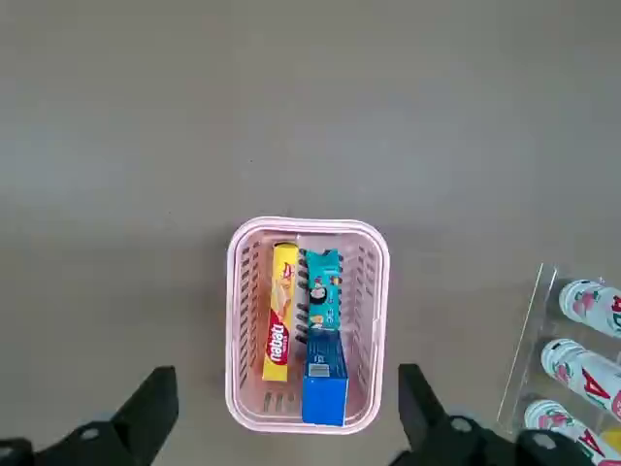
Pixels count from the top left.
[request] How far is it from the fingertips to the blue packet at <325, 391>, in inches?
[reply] 12.9
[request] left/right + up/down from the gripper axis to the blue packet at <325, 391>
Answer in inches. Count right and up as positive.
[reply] [0.9, -6.7]
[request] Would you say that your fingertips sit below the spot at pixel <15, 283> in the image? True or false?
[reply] true
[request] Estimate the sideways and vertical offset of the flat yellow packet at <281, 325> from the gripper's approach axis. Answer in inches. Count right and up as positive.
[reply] [-1.4, -4.5]
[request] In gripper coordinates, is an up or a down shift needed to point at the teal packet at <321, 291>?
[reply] down
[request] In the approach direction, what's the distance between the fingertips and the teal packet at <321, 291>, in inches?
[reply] 16.5
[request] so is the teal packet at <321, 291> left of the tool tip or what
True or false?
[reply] false
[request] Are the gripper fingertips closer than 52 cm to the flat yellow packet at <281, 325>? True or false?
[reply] true
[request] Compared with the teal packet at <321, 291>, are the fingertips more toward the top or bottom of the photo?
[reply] bottom
